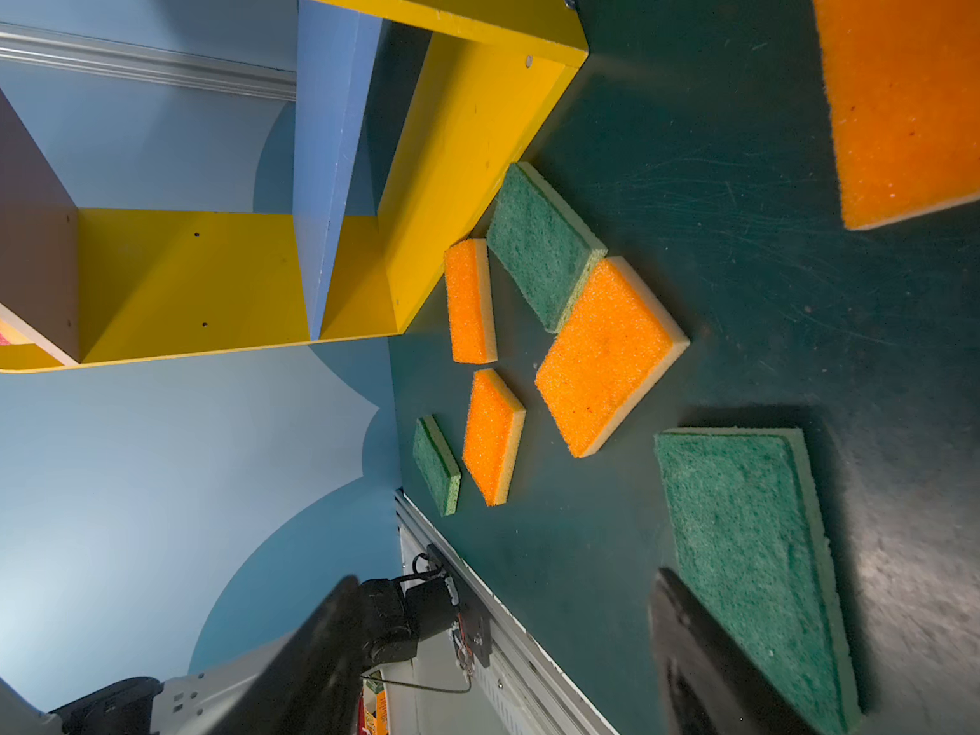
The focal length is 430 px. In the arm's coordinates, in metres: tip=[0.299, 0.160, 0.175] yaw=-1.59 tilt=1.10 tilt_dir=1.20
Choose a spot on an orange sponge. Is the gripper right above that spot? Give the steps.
Orange sponge: at (618, 343)
Where the gripper would land: (849, 446)
Offset right in the image ≈ -0.109 m
Offset up in the image ≈ 0.028 m
Image right, in the arm's axes = (cos(yaw), sin(yaw)) = (cos(-1.59), sin(-1.59)) = (-0.019, -1.000)
Image up, in the arm's axes = (-sin(yaw), cos(yaw)) = (1.000, -0.019)
Move = offset right × image right + offset up × image up = -0.109 × (-0.019, -1.000) + 0.028 × (1.000, -0.019) = (0.030, 0.108) m
Target = tip + move = (0.299, 0.160) + (0.030, 0.108) = (0.329, 0.268) m
Length of the move = √(0.030² + 0.108²) = 0.112 m
Lined up (within 0.02 m)? 0.112 ≥ 0.02, so no
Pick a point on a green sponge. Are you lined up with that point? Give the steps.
Green sponge: at (546, 247)
Where the gripper would land: (849, 446)
Offset right in the image ≈ -0.182 m
Offset up in the image ≈ 0.084 m
Image right, in the arm's axes = (cos(yaw), sin(yaw)) = (cos(-1.59), sin(-1.59)) = (-0.019, -1.000)
Image up, in the arm's axes = (-sin(yaw), cos(yaw)) = (1.000, -0.019)
Move = offset right × image right + offset up × image up = -0.182 × (-0.019, -1.000) + 0.084 × (1.000, -0.019) = (0.087, 0.180) m
Target = tip + move = (0.299, 0.160) + (0.087, 0.180) = (0.386, 0.340) m
Length of the move = √(0.087² + 0.180²) = 0.200 m
Lined up (within 0.02 m)? 0.200 ≥ 0.02, so no
